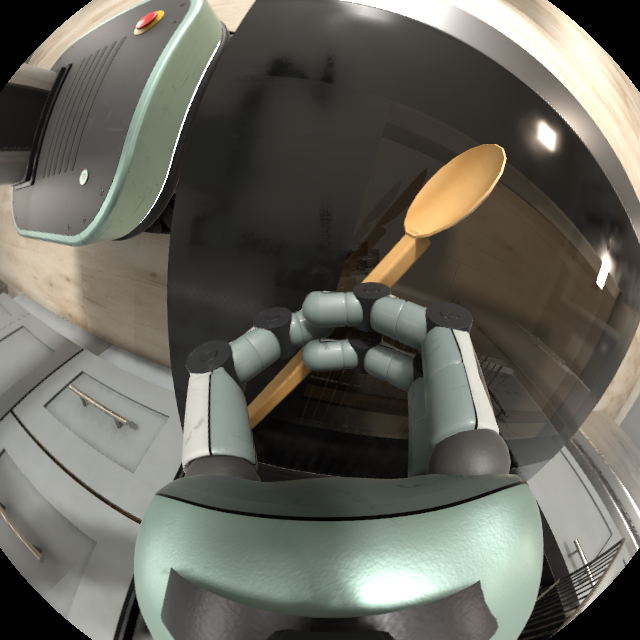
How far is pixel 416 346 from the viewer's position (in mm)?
80

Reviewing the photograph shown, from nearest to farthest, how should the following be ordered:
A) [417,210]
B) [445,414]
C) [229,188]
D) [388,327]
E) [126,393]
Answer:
[445,414] < [388,327] < [417,210] < [229,188] < [126,393]

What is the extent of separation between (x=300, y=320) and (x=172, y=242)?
119 mm

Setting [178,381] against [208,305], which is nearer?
[208,305]

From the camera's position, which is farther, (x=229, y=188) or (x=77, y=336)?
(x=77, y=336)

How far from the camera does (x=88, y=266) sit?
1.405 ft

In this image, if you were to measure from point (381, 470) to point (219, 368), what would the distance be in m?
0.263

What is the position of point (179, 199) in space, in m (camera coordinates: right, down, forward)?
(-0.097, -0.083, 0.129)

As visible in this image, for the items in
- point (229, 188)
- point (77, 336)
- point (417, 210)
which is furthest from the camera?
point (77, 336)

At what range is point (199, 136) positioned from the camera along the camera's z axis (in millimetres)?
111

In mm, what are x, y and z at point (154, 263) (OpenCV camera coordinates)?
(-373, -127, 432)

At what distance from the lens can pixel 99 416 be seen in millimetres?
286

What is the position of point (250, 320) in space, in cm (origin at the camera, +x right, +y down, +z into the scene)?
(-5.0, 0.0, 16.5)

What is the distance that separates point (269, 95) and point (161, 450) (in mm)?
472

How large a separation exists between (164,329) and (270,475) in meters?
0.435

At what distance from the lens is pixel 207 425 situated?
55mm

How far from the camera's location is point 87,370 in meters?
0.349

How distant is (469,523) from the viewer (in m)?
0.019

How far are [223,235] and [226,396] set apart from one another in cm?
11.4

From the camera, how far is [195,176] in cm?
12.3

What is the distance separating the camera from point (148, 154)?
6.62 inches

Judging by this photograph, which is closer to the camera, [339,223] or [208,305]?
[339,223]

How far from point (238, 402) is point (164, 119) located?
31.2cm
